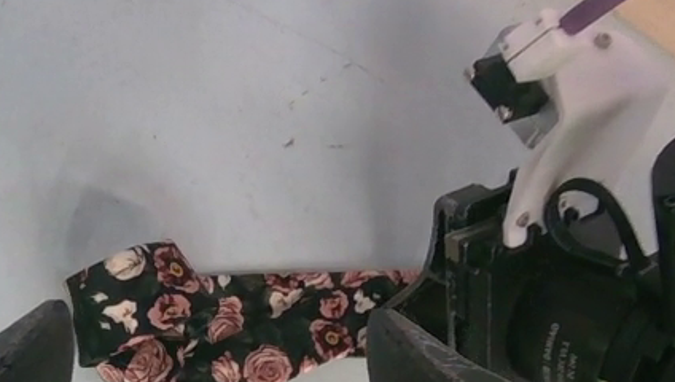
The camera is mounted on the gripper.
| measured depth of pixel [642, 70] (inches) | 9.8 |
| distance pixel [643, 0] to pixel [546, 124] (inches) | 12.7 |
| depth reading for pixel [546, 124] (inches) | 9.7 |
